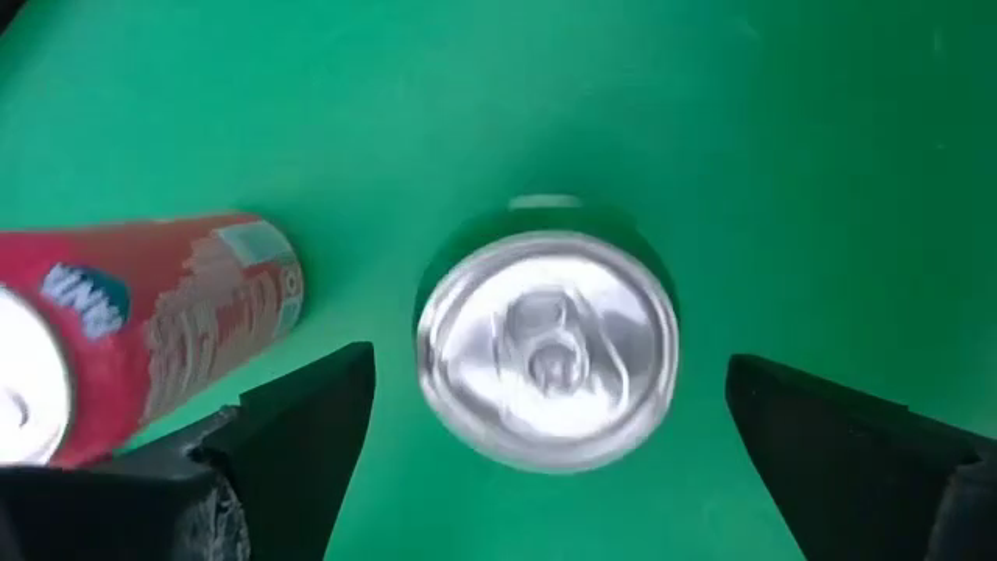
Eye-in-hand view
After trading the spots of the green soda can seen at (546,351) and the red can seen at (142,334), which way would the red can seen at (142,334) have moved in the picture, right or left?
right
Listing the green soda can seen at (546,351) and the red can seen at (142,334) by position from left to right, someone accidentally reversed the order. Which ended up first, the red can seen at (142,334) or the green soda can seen at (546,351)?
the green soda can
